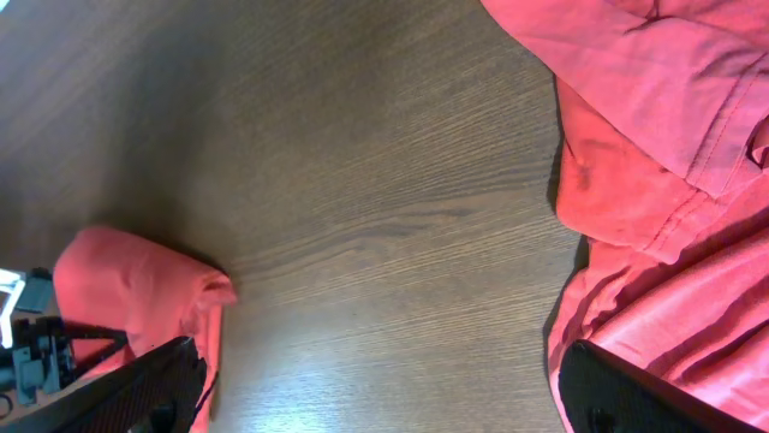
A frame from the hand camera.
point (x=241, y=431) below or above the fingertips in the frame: Below
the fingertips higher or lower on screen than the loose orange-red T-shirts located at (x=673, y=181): Lower
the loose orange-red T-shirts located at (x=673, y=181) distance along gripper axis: 0.152 m
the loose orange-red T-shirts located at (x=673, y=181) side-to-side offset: Right 0.177 m
